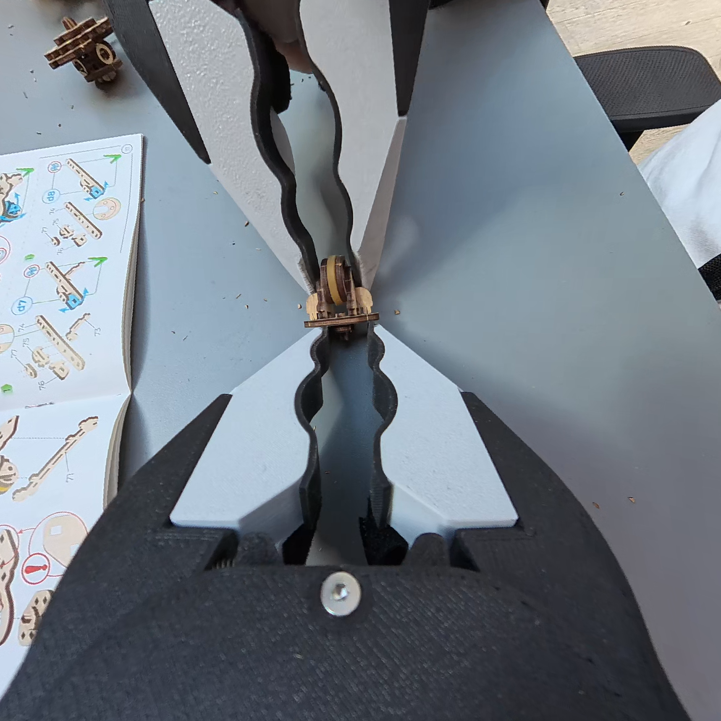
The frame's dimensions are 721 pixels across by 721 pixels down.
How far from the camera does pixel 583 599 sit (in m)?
0.054

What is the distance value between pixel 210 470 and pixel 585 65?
50.1cm

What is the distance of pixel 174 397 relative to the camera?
0.489 ft

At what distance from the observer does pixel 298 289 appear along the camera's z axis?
163 mm

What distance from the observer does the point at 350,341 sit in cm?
15.5

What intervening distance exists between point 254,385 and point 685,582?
16.8cm

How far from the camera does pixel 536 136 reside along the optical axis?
0.608ft

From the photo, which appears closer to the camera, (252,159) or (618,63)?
(252,159)

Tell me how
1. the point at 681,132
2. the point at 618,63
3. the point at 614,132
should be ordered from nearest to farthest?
the point at 614,132, the point at 681,132, the point at 618,63

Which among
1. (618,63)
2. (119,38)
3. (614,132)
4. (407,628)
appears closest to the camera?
(407,628)

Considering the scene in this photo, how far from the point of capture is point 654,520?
13.3 centimetres

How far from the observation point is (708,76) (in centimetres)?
35.4

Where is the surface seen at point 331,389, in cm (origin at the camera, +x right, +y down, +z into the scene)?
(-1.4, 1.2, 14.9)

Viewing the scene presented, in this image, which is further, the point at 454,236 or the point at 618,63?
the point at 618,63

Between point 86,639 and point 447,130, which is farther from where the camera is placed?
point 447,130

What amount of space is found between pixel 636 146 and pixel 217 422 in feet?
4.824

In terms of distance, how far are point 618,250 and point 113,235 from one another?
251mm

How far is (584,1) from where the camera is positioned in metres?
1.255

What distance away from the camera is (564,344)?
0.502 ft

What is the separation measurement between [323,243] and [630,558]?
18.2 centimetres

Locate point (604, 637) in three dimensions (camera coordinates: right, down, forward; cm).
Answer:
(3.5, 4.0, 5.0)

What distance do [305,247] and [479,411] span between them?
8.8cm

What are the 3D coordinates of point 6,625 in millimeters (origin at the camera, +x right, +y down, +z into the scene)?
(-128, 95, 118)
